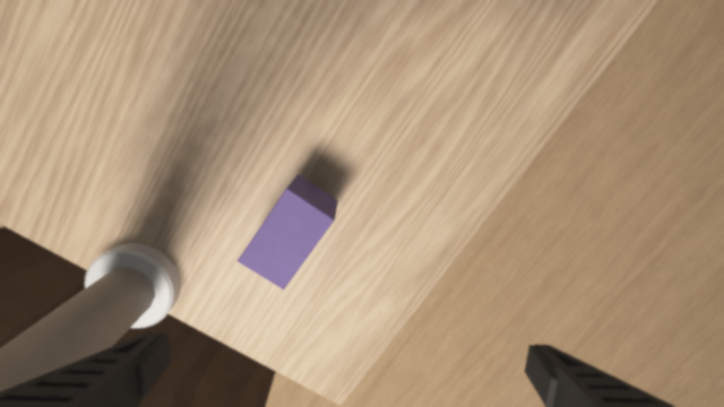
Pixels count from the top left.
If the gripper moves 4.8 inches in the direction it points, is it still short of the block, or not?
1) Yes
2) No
1
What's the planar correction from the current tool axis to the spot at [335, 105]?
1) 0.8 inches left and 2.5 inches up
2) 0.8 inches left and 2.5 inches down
1
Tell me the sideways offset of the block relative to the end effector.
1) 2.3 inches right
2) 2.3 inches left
2
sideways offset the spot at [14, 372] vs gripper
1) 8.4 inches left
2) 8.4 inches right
1
